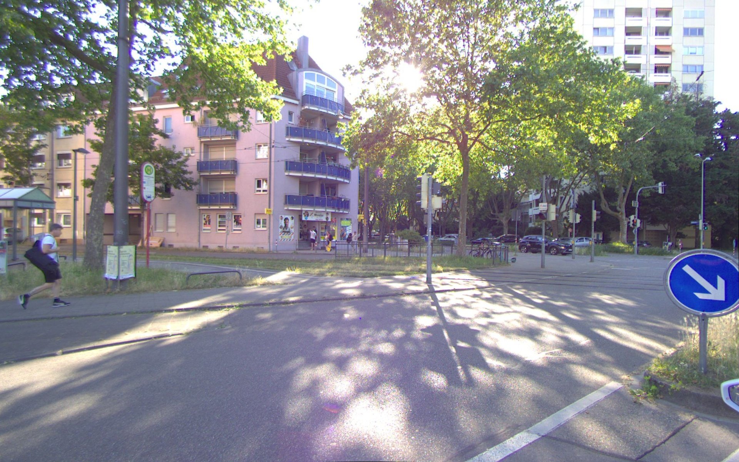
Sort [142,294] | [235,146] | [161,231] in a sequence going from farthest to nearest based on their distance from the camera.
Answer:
[161,231]
[235,146]
[142,294]

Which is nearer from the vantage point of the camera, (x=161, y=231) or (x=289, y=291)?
(x=289, y=291)

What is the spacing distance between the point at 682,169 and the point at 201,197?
176 ft

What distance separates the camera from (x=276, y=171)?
30.8 m

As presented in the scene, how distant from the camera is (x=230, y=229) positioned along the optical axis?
3161cm

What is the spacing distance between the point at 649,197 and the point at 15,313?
60547mm

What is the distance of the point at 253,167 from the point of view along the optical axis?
31.0 m

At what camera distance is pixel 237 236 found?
3143 cm

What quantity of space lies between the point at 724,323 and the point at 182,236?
34.9 meters

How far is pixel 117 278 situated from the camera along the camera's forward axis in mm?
10146

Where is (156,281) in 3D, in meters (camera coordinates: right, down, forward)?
(-6.07, 1.29, 10.67)

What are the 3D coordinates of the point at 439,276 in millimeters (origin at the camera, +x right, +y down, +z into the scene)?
(2433, 1482, 13681)

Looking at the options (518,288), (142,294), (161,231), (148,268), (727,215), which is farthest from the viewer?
(727,215)

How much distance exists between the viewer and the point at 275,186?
30830mm

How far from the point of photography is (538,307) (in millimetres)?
8139

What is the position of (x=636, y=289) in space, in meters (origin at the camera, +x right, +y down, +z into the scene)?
(7.72, 1.57, 11.10)

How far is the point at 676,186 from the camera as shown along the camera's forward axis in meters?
45.4

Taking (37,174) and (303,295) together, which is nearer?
(303,295)

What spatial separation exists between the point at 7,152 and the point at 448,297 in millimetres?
42057

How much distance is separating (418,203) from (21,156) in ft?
130

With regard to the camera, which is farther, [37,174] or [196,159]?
[37,174]

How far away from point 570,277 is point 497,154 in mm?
11882

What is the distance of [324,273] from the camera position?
560 inches
